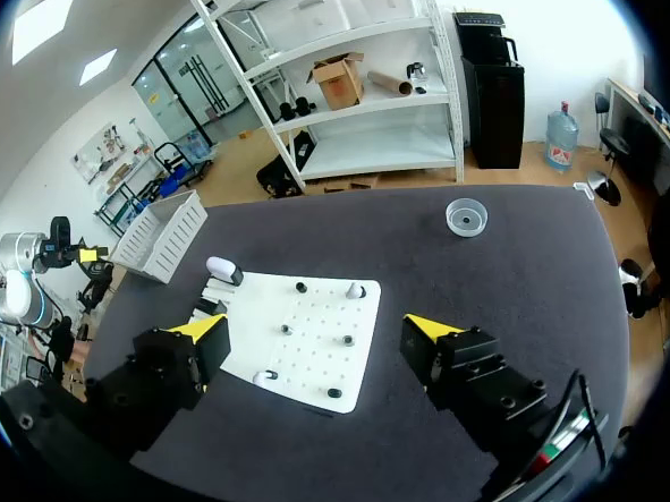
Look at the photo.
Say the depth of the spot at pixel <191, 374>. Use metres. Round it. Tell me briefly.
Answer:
Approximately 0.06 meters.
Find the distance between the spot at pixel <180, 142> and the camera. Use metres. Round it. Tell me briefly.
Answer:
Around 3.26 meters.
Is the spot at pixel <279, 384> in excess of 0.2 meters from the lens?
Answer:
yes
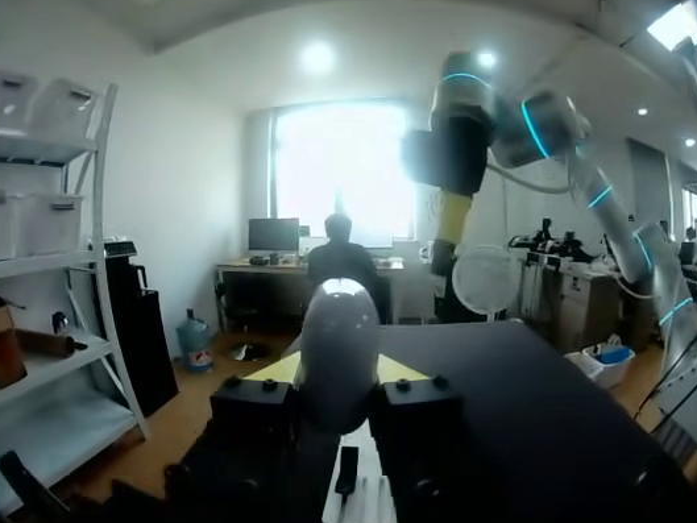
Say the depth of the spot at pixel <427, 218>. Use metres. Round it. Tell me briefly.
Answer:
Approximately 2.79 meters.
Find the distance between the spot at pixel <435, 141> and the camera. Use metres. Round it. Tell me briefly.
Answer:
Around 0.28 meters.
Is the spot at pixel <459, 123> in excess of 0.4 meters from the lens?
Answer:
no
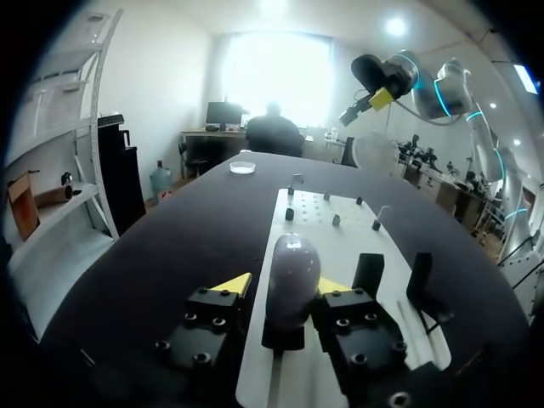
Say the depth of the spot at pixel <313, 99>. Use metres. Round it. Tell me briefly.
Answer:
Approximately 2.27 meters.
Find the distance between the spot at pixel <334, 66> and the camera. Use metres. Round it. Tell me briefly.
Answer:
Around 1.97 meters.
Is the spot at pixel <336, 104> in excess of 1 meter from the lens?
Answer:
yes
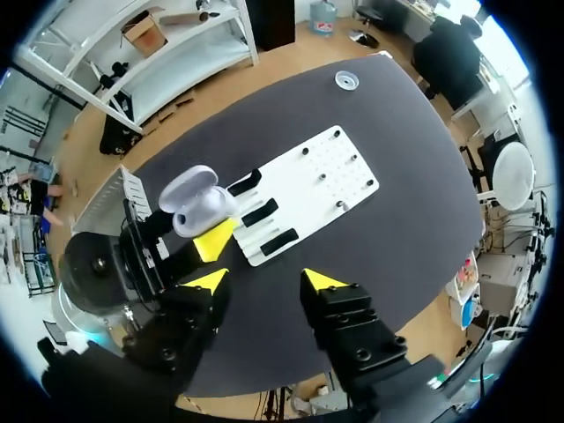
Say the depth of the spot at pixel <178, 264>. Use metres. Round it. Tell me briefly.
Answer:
Approximately 0.14 meters.
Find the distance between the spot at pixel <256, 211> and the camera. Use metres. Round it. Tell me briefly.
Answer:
Around 0.32 meters.
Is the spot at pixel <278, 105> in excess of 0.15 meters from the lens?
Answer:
yes
